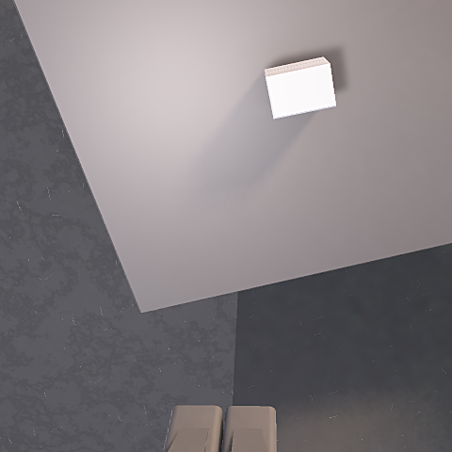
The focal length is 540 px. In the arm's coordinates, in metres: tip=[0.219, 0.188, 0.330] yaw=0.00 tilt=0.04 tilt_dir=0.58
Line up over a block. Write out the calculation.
Block: at (300, 88)
Where the gripper would land: (244, 108)
Offset right in the picture ≈ 0.041 m
Offset up in the picture ≈ 0.022 m
Picture right, in the arm's axes = (cos(yaw), sin(yaw)) = (cos(0.00), sin(0.00)) = (1.000, 0.000)
Picture up, in the arm's axes = (-sin(yaw), cos(yaw)) = (0.000, 1.000)
Move = offset right × picture right + offset up × picture up = 0.041 × (1.000, 0.000) + 0.022 × (0.000, 1.000) = (0.041, 0.022) m
Goal = tip + move = (0.219, 0.188) + (0.041, 0.022) = (0.260, 0.210) m
Length of the move = √(0.041² + 0.022²) = 0.047 m
Lined up to begin with (within 0.02 m)? 0.047 ≥ 0.02, so no
